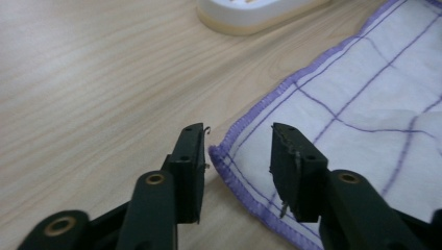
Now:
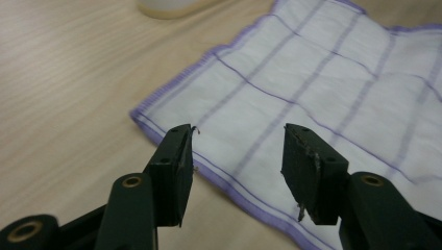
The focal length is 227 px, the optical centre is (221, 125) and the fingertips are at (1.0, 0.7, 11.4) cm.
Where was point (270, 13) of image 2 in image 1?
[360, 34]
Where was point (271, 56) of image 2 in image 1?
[364, 87]
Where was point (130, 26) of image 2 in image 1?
[193, 42]
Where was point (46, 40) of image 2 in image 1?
[92, 52]
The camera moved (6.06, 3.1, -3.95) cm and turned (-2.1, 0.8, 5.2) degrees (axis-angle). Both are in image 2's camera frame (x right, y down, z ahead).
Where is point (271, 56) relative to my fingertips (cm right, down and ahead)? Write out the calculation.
Match in image 1: (364, 87)
Lens distortion: small
Without the rotation = (364, 87) rotated by (2.1, -0.8, -5.2) degrees = (356, 66)
Disparity in x = 356 - 271 = 85 px
Pixels from centre = 356 - 221 = 135 px
Depth = (focal length * move right - pixels from centre * move ahead) / disparity = (227 * 6.06 - 135 * (-3.95)) / 85 = (1375.62 - (-533.25)) / 85 = 1908.87 / 85 = 22.5 cm
Right of the camera = (x - centre x) * depth / focal length = (271 - 221) * 22.5 / 227 = 5.0 cm
Down from the camera = (y - centre y) * depth / focal length = (56 - 125) * 22.5 / 227 = -6.8 cm
Offset = (right, down, depth) - fingertips = (5.0, -6.8, 22.5) - (1.0, 0.7, 11.4) = (4.0, -7.5, 11.1) cm
Would the fingertips close on that exact spot? no
